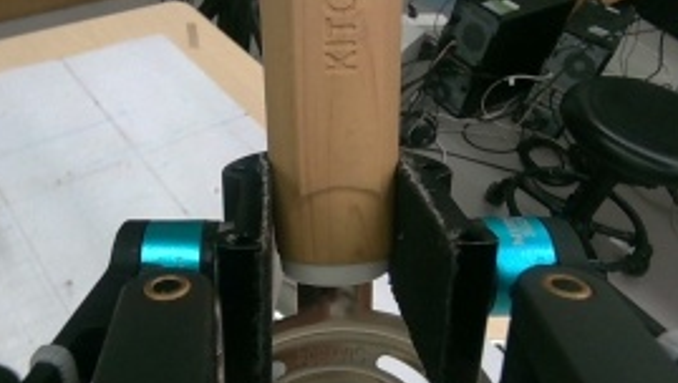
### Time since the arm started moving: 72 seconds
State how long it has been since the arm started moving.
It has been 72 seconds since the arm started moving.

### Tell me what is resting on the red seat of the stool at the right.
The stool's seat is black, not red.

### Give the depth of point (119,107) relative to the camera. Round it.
0.56 m

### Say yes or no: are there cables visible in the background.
Yes, there are cables.

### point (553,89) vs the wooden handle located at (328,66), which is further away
point (553,89)

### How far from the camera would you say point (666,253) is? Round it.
1.56 m

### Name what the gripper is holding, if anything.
A wooden handle

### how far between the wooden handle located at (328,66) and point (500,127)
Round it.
1.83 m

